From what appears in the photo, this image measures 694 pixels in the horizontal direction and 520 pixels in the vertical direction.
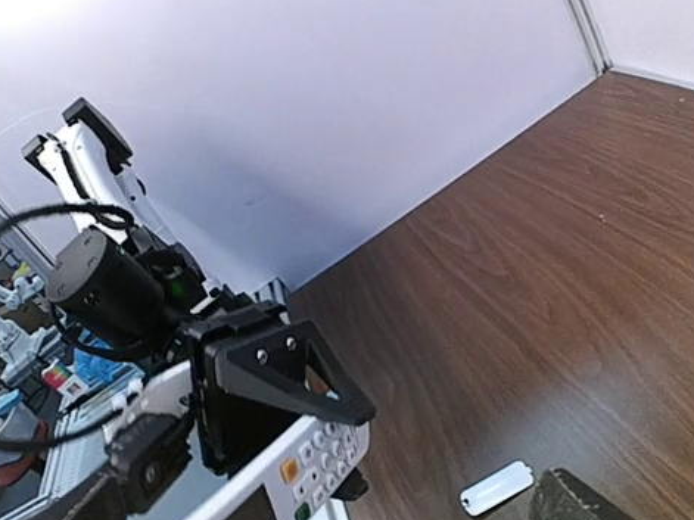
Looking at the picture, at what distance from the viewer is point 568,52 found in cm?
81.8

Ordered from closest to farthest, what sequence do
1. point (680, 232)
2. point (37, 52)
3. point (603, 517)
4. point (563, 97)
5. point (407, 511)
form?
point (603, 517)
point (407, 511)
point (680, 232)
point (37, 52)
point (563, 97)

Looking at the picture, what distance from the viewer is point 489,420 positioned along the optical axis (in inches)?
17.38

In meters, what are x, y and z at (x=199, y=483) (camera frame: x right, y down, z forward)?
(-0.182, 0.284, 0.569)

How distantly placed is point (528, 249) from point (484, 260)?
0.06 meters

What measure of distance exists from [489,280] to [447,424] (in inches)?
7.56

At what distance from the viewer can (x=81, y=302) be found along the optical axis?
0.850ft

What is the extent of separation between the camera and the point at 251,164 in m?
0.75

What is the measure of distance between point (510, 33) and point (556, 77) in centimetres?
13.2

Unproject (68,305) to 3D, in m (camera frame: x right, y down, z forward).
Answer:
(-0.160, 0.028, 0.257)

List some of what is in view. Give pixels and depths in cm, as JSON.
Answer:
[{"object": "small white cover", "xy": [495, 489], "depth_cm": 38.0}]

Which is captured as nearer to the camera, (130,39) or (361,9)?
(130,39)

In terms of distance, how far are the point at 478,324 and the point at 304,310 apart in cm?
29.3

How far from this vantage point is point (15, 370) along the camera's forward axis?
1176 mm

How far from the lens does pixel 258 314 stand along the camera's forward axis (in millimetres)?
283

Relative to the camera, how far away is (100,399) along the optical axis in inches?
34.26

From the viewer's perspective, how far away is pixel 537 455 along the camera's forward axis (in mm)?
387

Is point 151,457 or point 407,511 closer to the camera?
point 151,457
